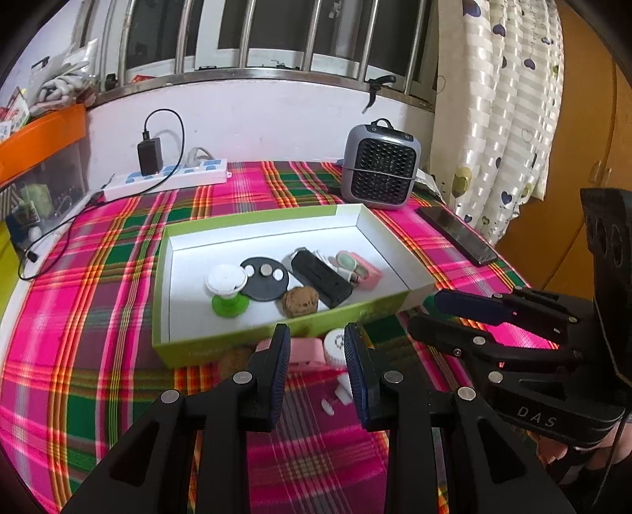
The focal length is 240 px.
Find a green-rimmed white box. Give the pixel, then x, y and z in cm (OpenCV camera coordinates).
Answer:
[277,216], at (-4.4, -6.0, 27.0)

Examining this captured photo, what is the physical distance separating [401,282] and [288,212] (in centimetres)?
15.0

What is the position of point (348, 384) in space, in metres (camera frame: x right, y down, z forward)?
(0.021, 0.075, 0.144)

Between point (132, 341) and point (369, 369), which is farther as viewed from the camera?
point (132, 341)

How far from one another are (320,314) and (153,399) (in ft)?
0.459

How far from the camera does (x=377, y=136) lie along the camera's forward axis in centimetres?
30.7

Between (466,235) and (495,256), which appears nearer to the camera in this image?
(495,256)

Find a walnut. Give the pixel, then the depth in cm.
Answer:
(300,301), 18.8 cm

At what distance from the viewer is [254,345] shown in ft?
0.524

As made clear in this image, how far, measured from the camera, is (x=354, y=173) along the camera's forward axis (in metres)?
0.346

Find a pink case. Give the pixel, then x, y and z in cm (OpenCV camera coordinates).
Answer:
(360, 269), at (4.2, 0.1, 23.3)

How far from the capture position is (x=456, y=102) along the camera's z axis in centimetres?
37.0

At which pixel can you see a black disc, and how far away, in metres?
[264,279], 0.210 metres

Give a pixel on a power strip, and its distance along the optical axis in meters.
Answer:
[173, 181], 0.359 meters

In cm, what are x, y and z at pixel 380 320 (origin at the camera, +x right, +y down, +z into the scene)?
(5.9, 4.7, 21.4)

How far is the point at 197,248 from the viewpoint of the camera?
0.250 meters

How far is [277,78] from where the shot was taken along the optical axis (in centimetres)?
39.4

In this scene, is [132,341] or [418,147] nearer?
[132,341]

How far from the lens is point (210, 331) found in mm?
179

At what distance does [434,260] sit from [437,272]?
0.088 ft

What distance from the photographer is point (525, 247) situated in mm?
734

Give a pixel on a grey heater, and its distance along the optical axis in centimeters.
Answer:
(381, 172), 33.7 centimeters

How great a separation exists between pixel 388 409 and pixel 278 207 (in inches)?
12.62
